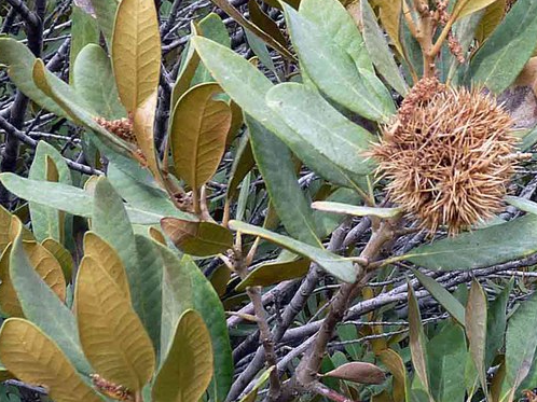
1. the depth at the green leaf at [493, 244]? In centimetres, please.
approximately 32.2 cm
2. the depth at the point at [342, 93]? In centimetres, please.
approximately 30.5 cm
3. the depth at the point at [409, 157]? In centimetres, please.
approximately 30.4 cm
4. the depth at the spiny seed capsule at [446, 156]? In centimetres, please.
approximately 30.2 cm
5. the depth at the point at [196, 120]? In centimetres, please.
approximately 31.5 cm
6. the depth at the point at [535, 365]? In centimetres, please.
approximately 41.3 cm
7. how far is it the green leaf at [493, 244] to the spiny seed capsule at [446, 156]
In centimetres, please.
approximately 3.4 cm
